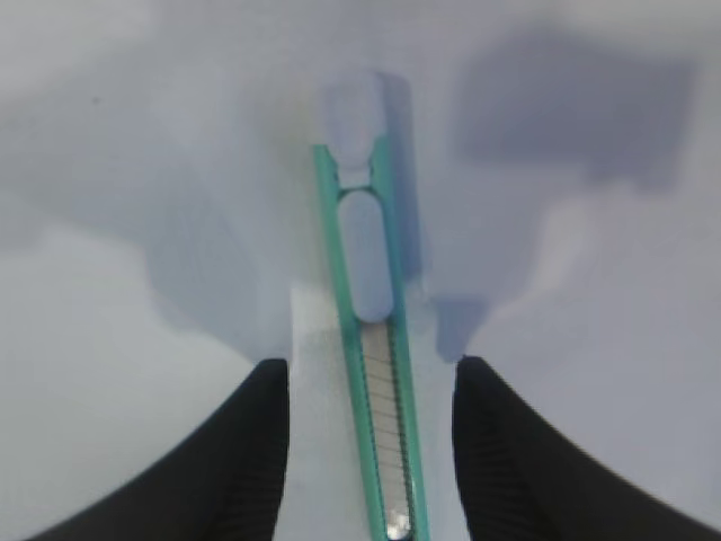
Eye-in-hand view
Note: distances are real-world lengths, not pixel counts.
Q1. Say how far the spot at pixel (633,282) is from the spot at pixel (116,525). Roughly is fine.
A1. roughly 12 centimetres

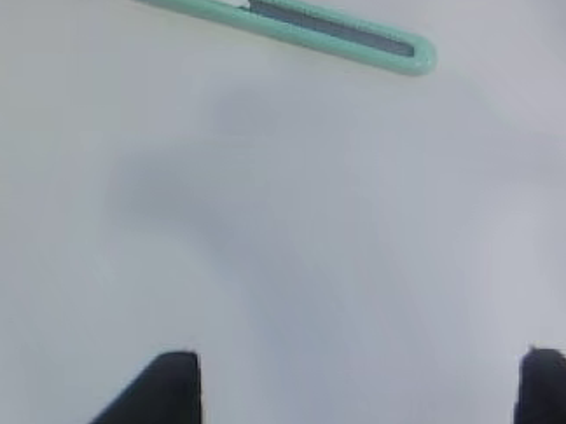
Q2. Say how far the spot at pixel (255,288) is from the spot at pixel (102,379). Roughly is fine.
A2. roughly 6 centimetres

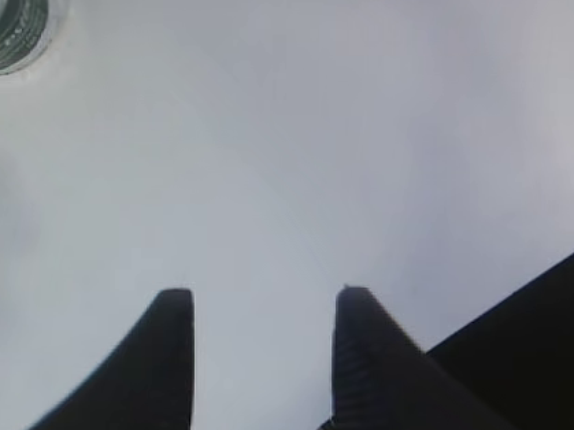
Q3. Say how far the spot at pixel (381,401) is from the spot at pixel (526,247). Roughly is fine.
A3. roughly 30 centimetres

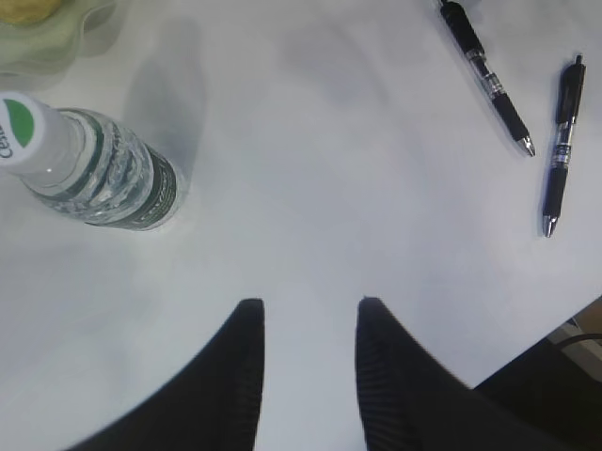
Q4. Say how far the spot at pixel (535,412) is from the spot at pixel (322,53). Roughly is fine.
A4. roughly 47 centimetres

